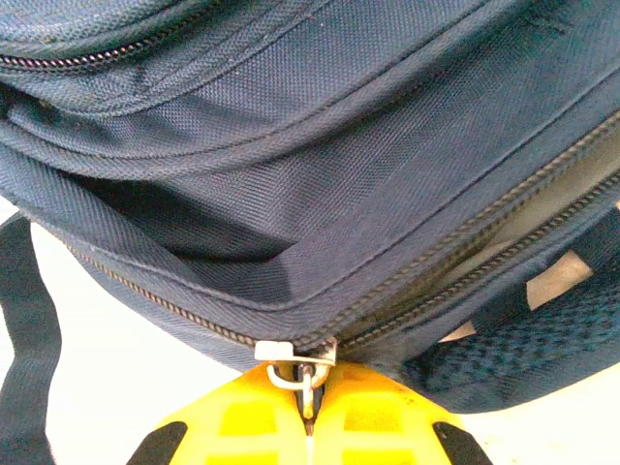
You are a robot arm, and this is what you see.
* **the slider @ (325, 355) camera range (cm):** 8
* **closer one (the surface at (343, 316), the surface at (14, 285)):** surface at (343, 316)
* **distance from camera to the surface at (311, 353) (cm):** 8
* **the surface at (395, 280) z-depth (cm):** 8
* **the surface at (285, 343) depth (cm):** 8
